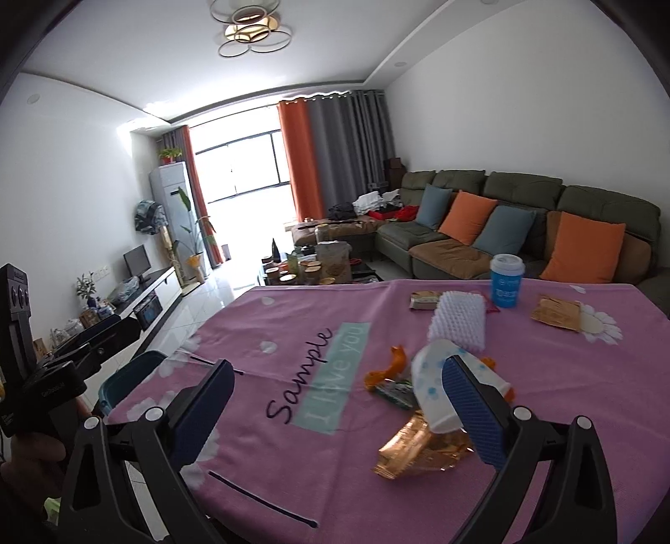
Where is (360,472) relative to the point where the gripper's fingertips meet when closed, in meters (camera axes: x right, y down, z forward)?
(0.018, 0.118, 0.049)

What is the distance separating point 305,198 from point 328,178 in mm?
462

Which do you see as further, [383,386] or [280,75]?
[280,75]

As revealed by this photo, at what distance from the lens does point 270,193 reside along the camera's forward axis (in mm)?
3998

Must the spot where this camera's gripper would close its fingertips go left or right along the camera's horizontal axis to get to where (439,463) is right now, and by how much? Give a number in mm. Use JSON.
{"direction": "right", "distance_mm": 77}

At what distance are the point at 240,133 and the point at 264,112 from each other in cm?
52.1

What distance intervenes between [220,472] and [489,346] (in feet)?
1.126

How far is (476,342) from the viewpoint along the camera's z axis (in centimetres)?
28.1

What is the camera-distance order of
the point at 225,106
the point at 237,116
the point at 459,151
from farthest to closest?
1. the point at 237,116
2. the point at 225,106
3. the point at 459,151

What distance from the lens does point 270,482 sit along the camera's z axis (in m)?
0.174

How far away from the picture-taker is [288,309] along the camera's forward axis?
18.46 inches

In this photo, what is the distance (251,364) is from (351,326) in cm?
15.8

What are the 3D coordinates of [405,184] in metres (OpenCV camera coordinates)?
(0.840, -1.317, 2.941)

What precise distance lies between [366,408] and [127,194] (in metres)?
3.433

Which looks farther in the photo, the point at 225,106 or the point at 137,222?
the point at 225,106

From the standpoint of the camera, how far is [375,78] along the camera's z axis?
267.1 centimetres

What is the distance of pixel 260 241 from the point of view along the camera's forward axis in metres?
4.253

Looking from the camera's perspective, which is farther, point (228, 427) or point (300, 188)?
point (300, 188)

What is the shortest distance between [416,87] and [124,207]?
12.523 feet

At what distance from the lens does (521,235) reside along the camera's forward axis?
1221 mm

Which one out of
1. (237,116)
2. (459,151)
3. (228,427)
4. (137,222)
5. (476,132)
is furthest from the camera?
(237,116)

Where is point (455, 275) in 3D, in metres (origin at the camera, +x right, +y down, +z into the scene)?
(0.621, -0.074, 1.253)

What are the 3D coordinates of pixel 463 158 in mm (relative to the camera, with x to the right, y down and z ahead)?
(1256, -1317, 2107)

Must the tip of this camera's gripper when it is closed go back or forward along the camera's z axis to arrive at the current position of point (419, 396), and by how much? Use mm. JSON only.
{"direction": "forward", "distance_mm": 67}

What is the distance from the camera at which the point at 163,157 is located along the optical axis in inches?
103.26

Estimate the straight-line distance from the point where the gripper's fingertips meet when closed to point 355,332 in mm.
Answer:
244

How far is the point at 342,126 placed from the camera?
10.810 ft
